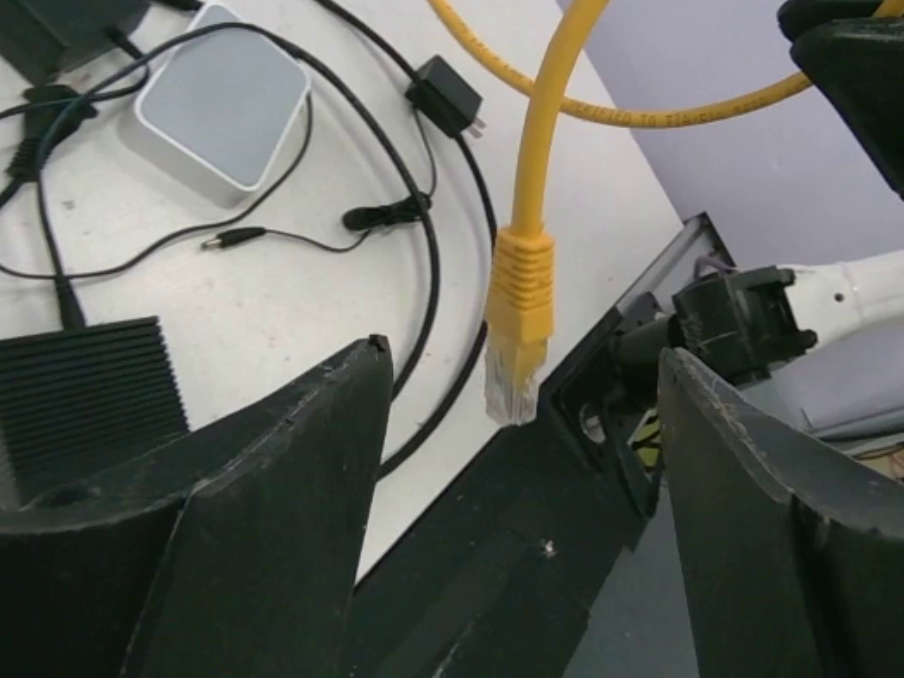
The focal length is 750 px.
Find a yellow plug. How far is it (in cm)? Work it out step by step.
Pixel: (521, 273)
Edge pixels: (489, 325), (552, 325)
Size in pixels = 552 - 489 = 63 px
True size ≈ 1.3 cm
Depth = focal length * true size / size in pixels = 750 * 1.3 / 63 = 15.5 cm
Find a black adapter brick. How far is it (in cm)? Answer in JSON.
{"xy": [75, 406], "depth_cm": 27.9}
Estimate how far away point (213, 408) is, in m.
0.346
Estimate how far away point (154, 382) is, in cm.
30.5
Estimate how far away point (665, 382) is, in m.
0.137
